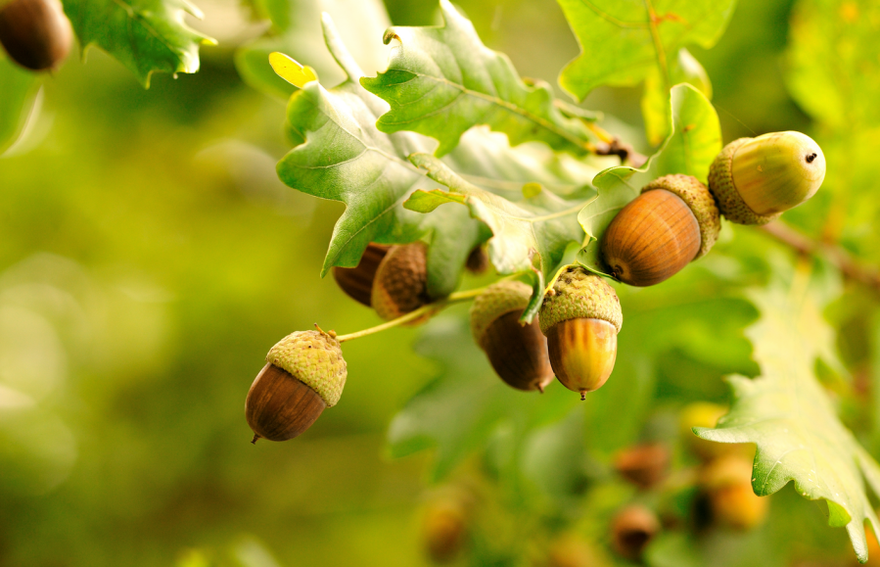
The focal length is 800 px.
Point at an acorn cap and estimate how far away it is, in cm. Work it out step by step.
Pixel: (694, 204)
Edges: (670, 175), (717, 238)
Size in pixels = sqrt((717 - 670)**2 + (238 - 175)**2) = 79 px
True size ~ 1.7 cm
Depth = focal length * true size / size in pixels = 800 * 1.7 / 79 = 17.2 cm
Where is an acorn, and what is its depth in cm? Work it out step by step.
Pixel: (581, 329)
Edges: (578, 266), (584, 398)
Size in pixels = sqrt((584 - 578)**2 + (398 - 266)**2) = 132 px
True size ~ 2.6 cm
Depth = focal length * true size / size in pixels = 800 * 2.6 / 132 = 15.8 cm
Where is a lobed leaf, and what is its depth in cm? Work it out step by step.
Pixel: (666, 161)
Edges: (579, 260), (711, 104)
Size in pixels = sqrt((711 - 579)**2 + (260 - 104)**2) = 204 px
True size ~ 4.7 cm
Depth = focal length * true size / size in pixels = 800 * 4.7 / 204 = 18.4 cm
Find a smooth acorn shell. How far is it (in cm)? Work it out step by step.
Pixel: (651, 239)
Edges: (612, 271), (689, 208)
Size in pixels = sqrt((689 - 612)**2 + (271 - 208)**2) = 99 px
True size ~ 2.1 cm
Depth = focal length * true size / size in pixels = 800 * 2.1 / 99 = 17.0 cm
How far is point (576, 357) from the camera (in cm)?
15.5
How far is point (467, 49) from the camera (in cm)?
18.8
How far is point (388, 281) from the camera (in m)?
0.191
